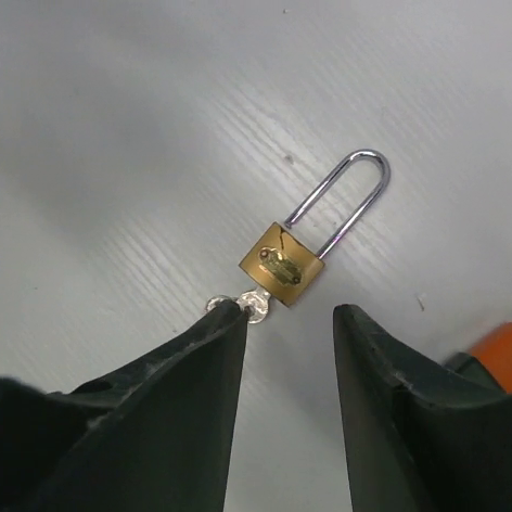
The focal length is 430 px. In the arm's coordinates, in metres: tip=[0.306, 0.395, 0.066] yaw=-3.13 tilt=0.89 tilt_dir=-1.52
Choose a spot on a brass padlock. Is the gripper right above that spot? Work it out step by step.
Brass padlock: pixel (282, 266)
Going straight down, the gripper lands at: (293, 300)
Error right in the image ≈ -0.006 m
Error up in the image ≈ 0.015 m
Image right, in the arm's axes = (cos(yaw), sin(yaw)) = (cos(-3.13), sin(-3.13)) = (-1.000, -0.012)
Image up, in the arm's axes = (-sin(yaw), cos(yaw)) = (0.012, -1.000)
Move = error right * image right + error up * image up = -0.006 * (-1.000, -0.012) + 0.015 * (0.012, -1.000) = (0.006, -0.015) m
Goal = tip + move = (0.306, 0.395) + (0.006, -0.015) = (0.312, 0.380) m
Distance to move = sqrt(0.006^2 + (-0.015)^2) = 0.016 m
Lined up (within 0.02 m)? 0.016 < 0.02, so yes
